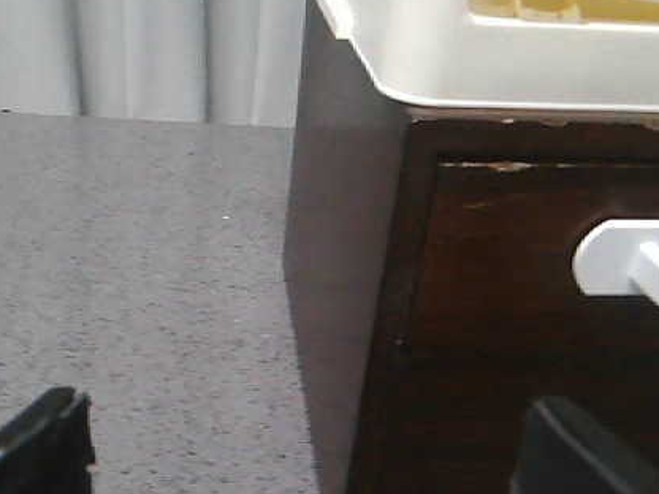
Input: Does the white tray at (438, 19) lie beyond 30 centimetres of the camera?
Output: No.
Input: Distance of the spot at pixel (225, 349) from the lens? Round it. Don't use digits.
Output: Forty-seven centimetres.
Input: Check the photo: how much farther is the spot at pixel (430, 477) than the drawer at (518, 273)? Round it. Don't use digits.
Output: Five centimetres.
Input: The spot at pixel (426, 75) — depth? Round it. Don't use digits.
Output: Twenty-five centimetres.
